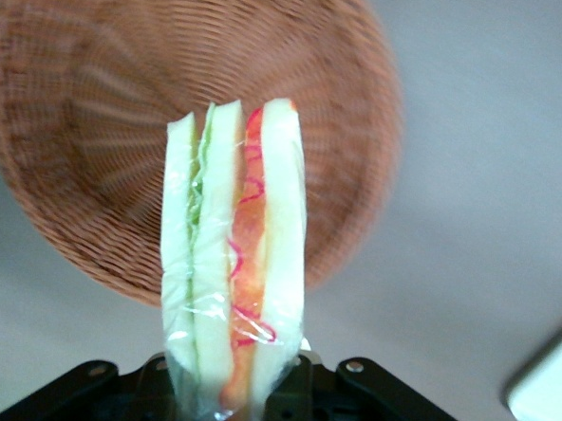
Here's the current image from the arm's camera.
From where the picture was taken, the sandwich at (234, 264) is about 10.7 centimetres away.
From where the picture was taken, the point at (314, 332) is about 37.7 centimetres away.
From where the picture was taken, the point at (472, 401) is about 39.7 centimetres away.
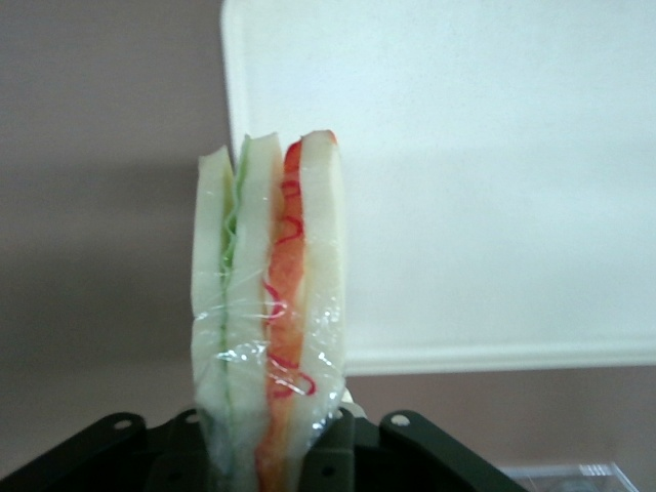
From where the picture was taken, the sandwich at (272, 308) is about 10.7 centimetres away.
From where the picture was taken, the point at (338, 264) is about 11.5 centimetres away.
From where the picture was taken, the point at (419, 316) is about 29.9 centimetres away.
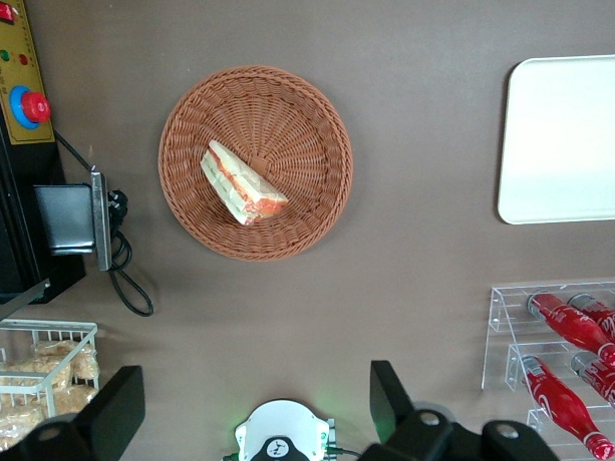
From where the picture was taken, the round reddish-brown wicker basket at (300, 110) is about 60.4 centimetres away.
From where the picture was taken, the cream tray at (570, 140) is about 63.3 centimetres away.
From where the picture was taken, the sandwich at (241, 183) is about 54.1 centimetres away.
